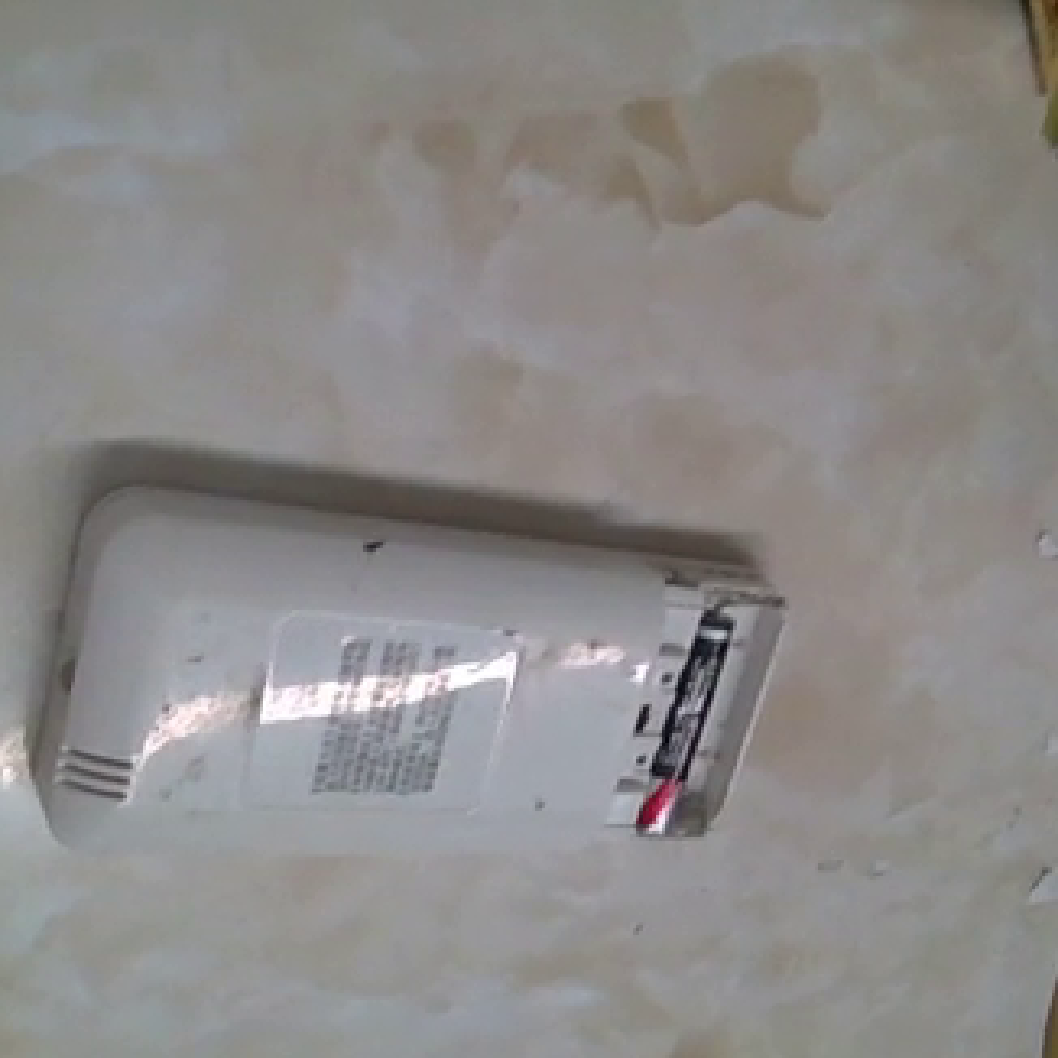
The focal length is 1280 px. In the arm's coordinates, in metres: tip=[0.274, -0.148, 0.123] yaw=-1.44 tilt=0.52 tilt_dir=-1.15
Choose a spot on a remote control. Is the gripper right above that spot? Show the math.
Remote control: at (397, 709)
Going straight down, the gripper lands at: (154, 583)
Error right in the picture ~ 0.035 m
Error up in the picture ~ -0.025 m
Picture right, in the arm's axes = (cos(yaw), sin(yaw)) = (cos(-1.44), sin(-1.44)) = (0.130, -0.991)
Picture up, in the arm's axes = (-sin(yaw), cos(yaw)) = (0.991, 0.130)
Move = error right * picture right + error up * picture up = 0.035 * (0.130, -0.991) + (-0.025) * (0.991, 0.130) = (-0.020, -0.038) m
New position = tip + move = (0.274, -0.148) + (-0.020, -0.038) = (0.254, -0.186) m
Distance to move = sqrt((-0.020)**2 + (-0.038)**2) = 0.043 m
Lined up (within 0.02 m)? 0.043 >= 0.02, so no
